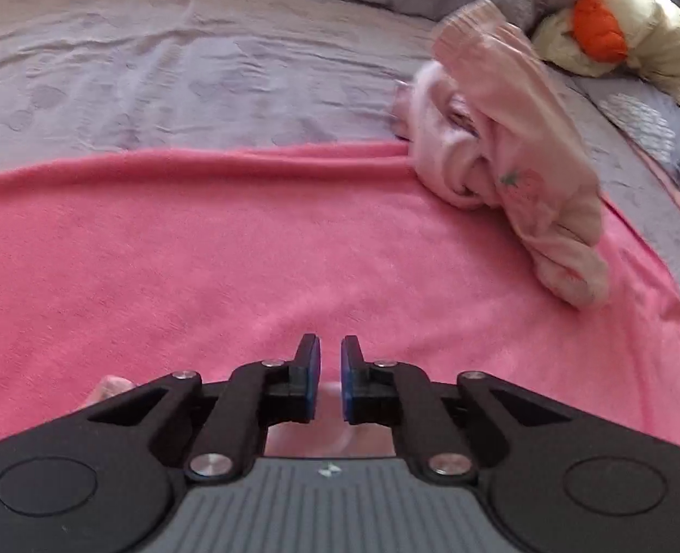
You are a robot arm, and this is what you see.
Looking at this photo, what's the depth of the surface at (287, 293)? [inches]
8.1
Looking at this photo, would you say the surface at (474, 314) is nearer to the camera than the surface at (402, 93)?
yes
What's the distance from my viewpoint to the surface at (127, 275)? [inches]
7.0
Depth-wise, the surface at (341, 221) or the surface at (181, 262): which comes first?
surface at (181, 262)
